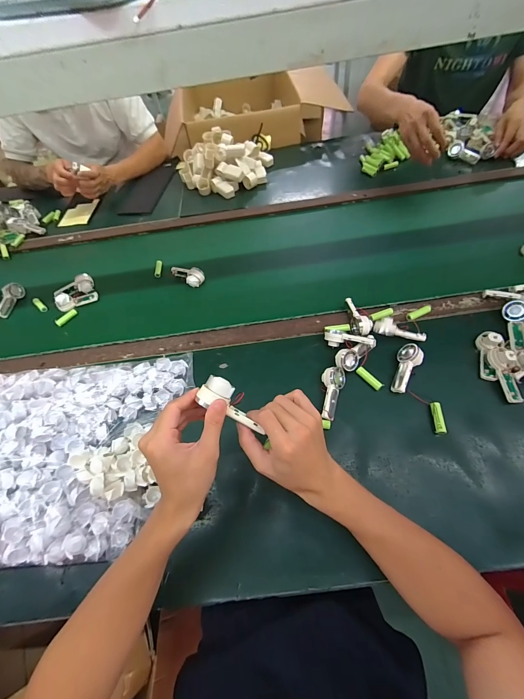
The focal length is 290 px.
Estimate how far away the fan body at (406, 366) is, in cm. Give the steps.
Endpoints: (417, 344), (391, 391)
Physical size ≈ 9.4 cm
Size in the image = √((417 − 391)² + (391 − 344)²) = 54 px
Distance = focal length × physical size / size in the image = 290 × 9.4 / 54 = 50.5 cm
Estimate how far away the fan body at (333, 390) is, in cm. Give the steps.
Endpoints: (332, 366), (332, 421)
Physical size ≈ 9.5 cm
Size in the image = 421 − 366 = 55 px
Distance = focal length × physical size / size in the image = 290 × 9.5 / 55 = 50.1 cm
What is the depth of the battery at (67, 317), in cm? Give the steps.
Endpoints: (56, 325), (77, 310)
Physical size ≈ 6.0 cm
Size in the image = √((77 − 56)² + (325 − 310)²) = 26 px
Distance = focal length × physical size / size in the image = 290 × 6.0 / 26 = 66.9 cm
